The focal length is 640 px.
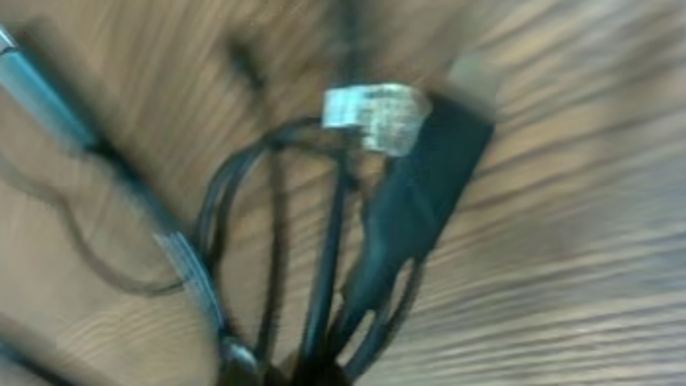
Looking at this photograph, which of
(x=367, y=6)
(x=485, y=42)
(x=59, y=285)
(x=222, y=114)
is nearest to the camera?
(x=485, y=42)

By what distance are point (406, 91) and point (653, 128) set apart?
0.247 ft

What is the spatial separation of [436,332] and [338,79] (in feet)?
0.340

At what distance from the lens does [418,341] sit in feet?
0.850

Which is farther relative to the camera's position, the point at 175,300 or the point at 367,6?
the point at 175,300

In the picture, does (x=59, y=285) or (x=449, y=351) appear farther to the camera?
(x=59, y=285)

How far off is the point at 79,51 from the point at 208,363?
0.670 feet

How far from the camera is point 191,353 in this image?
1.339 ft

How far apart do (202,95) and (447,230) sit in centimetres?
13.3

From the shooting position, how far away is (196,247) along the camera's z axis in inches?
13.81

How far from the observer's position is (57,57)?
0.375 meters

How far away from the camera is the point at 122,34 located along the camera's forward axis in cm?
31.6

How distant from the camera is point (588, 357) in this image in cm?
20.9

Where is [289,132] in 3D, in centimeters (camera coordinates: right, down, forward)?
(-2.2, -2.5, 26.0)

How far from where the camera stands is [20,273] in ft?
2.005

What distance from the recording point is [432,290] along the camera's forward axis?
0.242m

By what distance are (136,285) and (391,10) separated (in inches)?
11.75

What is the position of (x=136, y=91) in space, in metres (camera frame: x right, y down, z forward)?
(-0.109, -0.054, 0.327)

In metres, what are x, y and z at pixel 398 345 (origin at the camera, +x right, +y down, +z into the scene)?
(0.023, 0.063, 0.268)

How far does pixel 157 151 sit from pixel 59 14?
10.3 centimetres

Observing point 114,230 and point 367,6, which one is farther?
point 114,230

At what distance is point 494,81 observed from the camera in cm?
19.0

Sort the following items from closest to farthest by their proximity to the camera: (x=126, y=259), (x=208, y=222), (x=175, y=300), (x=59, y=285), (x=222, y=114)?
(x=222, y=114)
(x=208, y=222)
(x=175, y=300)
(x=126, y=259)
(x=59, y=285)
